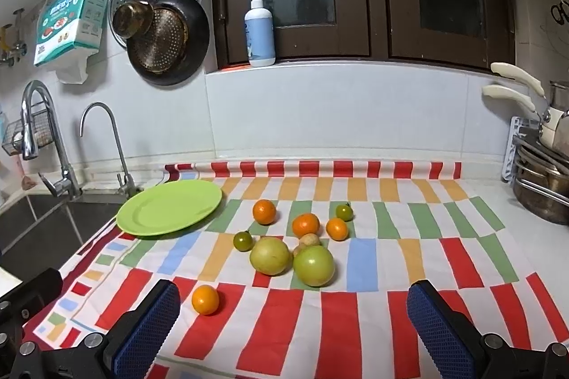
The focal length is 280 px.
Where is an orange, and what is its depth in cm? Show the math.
Location: (305, 223)
Endpoints: (291, 227), (319, 222)
Size in pixels = sqrt((319 - 291)^2 + (227 - 222)^2) = 28 px
True size ≈ 4.1 cm
Distance = focal length * true size / size in pixels = 280 * 4.1 / 28 = 41.0 cm
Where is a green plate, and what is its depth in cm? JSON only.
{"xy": [171, 207], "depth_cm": 52.0}
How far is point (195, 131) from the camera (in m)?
0.630
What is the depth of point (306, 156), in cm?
61.9
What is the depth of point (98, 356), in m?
0.056
